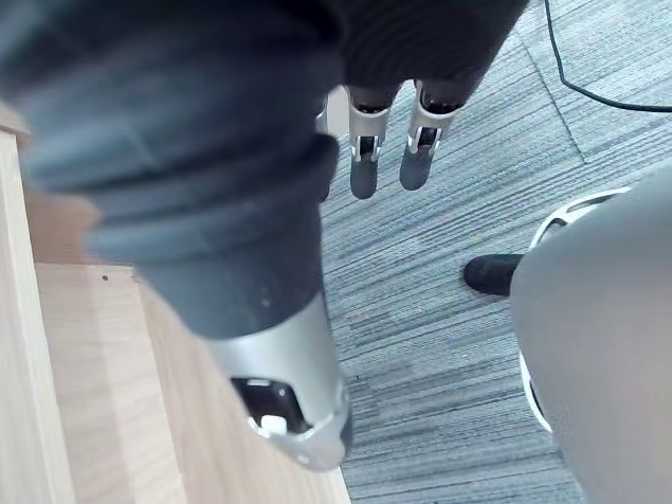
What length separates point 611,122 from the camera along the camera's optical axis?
519mm

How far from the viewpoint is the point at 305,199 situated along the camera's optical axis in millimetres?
58

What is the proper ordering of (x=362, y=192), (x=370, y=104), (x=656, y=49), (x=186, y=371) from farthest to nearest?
(x=186, y=371) → (x=656, y=49) → (x=362, y=192) → (x=370, y=104)

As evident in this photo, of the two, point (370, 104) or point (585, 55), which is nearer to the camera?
point (370, 104)

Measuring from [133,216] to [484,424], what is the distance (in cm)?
64.4

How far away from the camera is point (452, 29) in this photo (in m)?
0.067

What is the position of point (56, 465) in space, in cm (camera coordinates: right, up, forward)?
(-24.2, -18.5, 25.8)

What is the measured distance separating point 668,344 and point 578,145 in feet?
1.729

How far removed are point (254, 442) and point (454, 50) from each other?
0.722 metres

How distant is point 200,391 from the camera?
26.74 inches

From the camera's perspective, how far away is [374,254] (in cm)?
64.3

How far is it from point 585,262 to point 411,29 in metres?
0.144

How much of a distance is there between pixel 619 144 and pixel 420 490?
0.668m

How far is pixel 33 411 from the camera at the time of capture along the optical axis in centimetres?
26.4

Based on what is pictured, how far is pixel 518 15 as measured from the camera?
69 mm

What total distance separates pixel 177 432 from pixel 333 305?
1.498 ft

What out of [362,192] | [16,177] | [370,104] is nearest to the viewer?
[370,104]

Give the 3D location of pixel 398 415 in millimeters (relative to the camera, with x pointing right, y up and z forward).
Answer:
(117, -309, 597)

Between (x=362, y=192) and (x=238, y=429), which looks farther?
(x=238, y=429)

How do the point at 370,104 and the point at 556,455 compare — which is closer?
the point at 370,104

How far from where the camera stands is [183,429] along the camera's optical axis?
27.00 inches

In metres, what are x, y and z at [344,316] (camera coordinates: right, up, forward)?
(0.016, -0.132, 0.655)

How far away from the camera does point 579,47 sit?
0.543 metres
